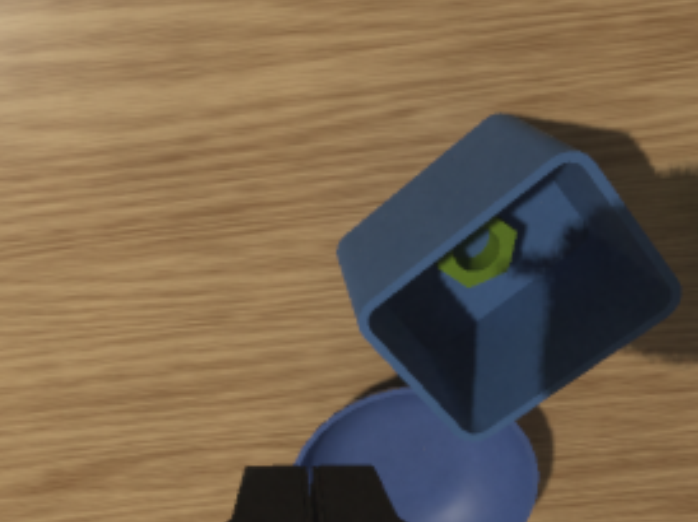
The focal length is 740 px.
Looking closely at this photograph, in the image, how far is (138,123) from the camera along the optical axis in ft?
1.064

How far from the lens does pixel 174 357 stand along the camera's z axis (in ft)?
1.198

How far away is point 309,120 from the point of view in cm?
33.4

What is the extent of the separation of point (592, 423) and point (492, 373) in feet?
0.345

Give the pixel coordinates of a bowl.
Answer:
(431,467)

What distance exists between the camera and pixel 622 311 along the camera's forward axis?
31.1 centimetres

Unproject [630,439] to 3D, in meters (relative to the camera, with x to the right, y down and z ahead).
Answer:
(0.149, 0.096, 0.414)

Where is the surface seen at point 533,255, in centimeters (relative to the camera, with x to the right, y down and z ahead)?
(8.5, -0.1, 36.6)

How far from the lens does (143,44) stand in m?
0.314

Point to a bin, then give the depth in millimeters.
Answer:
[513, 314], 359 millimeters

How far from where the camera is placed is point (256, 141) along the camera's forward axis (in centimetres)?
33.4

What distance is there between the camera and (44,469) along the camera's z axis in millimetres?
379

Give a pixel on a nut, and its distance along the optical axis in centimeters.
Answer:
(485,258), 35.5 centimeters

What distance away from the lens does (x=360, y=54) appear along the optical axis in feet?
1.074
